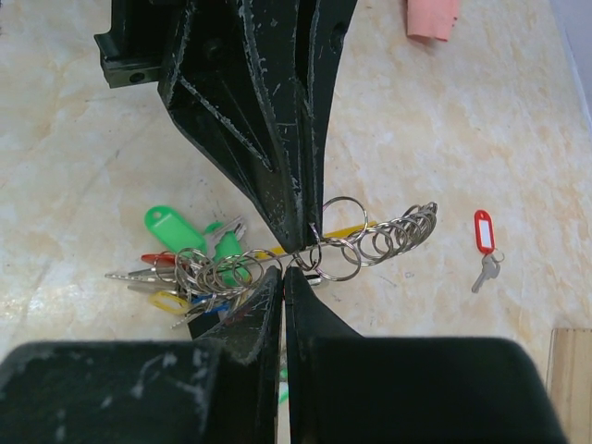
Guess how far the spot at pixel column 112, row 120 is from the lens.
About 9.9 in.
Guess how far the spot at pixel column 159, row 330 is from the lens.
About 9.2 in.
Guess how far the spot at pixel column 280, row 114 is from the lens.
About 4.6 in.
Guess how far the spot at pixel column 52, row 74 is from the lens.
About 9.5 in.
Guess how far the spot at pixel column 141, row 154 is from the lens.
About 10.0 in.
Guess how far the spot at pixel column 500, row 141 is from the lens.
About 17.3 in.
